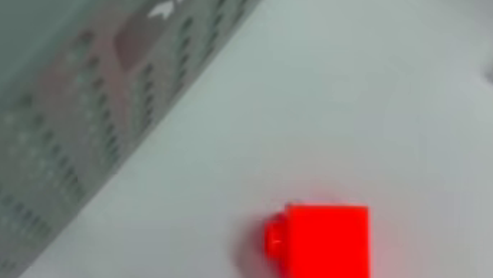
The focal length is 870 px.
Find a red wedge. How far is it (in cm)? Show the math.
Location: (326, 268)
Endpoints: (276, 272), (370, 272)
Span in the image = 370 - 276 = 94 px
True span ≈ 2.2 cm
Distance = focal length * true span / span in the image = 870 * 2.2 / 94 = 20.4 cm
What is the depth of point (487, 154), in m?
0.222
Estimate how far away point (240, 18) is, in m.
0.194
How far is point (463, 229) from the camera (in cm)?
21.9
